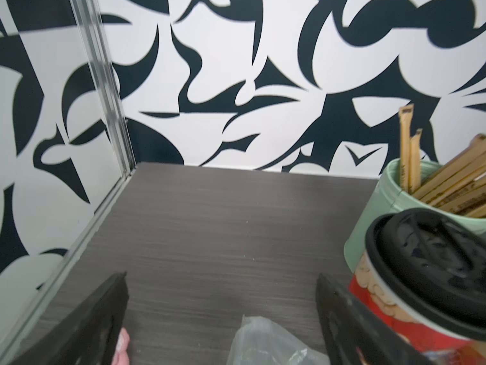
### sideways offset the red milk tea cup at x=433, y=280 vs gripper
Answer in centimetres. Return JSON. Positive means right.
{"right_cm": 13.5}

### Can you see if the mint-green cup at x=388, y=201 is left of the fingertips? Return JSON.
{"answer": false}

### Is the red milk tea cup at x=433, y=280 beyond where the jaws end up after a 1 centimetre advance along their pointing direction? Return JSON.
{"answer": true}

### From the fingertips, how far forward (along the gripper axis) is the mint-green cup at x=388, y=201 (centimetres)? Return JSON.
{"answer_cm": 15.1}

